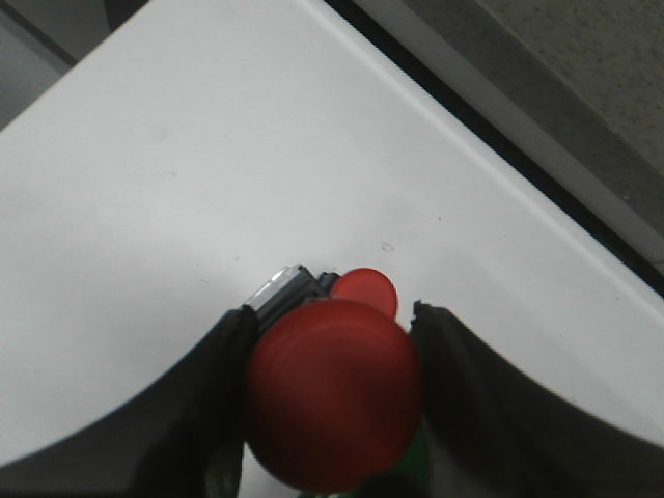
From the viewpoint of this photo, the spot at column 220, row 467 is 0.094 metres away.
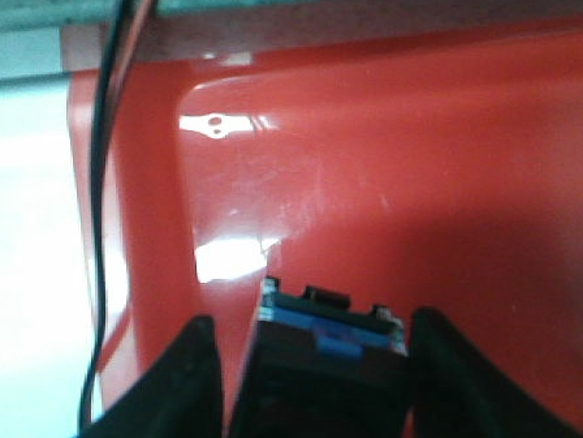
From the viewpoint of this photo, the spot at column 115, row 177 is 0.186 metres away.
